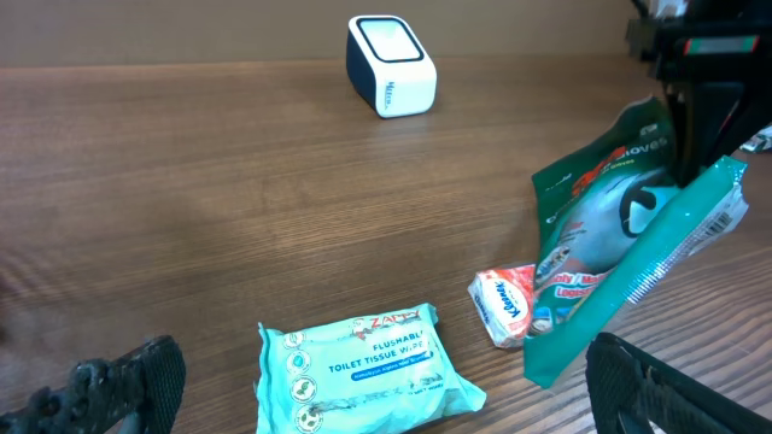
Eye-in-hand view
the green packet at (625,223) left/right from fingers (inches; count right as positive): 5.9
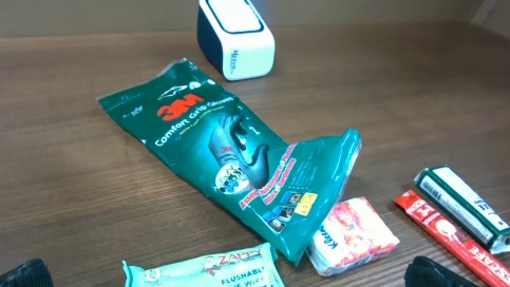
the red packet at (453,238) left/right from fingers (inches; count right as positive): 8.3
